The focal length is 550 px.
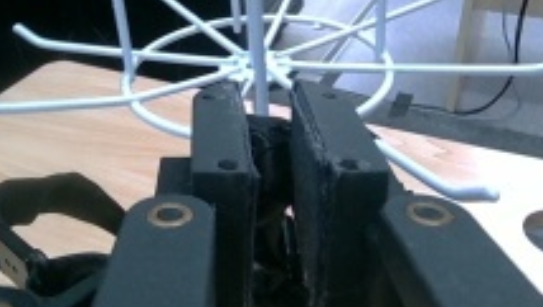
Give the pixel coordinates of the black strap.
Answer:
[24,222]

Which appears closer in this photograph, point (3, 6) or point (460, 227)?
point (460, 227)

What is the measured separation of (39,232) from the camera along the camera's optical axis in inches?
16.48

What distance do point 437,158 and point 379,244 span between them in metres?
0.421

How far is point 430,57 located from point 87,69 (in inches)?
57.76

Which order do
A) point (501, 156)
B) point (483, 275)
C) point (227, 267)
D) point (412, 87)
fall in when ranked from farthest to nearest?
point (412, 87), point (501, 156), point (227, 267), point (483, 275)

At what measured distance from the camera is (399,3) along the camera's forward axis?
221.1 cm

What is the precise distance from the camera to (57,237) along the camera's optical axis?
415 millimetres

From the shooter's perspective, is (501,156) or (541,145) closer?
(501,156)

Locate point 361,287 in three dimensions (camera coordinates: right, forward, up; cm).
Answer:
(1.3, 8.6, -2.0)

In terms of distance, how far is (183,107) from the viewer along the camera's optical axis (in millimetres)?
548

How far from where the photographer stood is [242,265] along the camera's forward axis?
0.084 meters

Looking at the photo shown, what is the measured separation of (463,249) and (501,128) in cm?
162.0

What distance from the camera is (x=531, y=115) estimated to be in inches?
63.34

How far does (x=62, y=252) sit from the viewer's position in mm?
403

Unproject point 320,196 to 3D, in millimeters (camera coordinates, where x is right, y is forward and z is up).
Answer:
(7, 81, -6)

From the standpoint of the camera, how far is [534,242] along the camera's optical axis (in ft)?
1.330

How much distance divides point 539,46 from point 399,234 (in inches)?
81.43
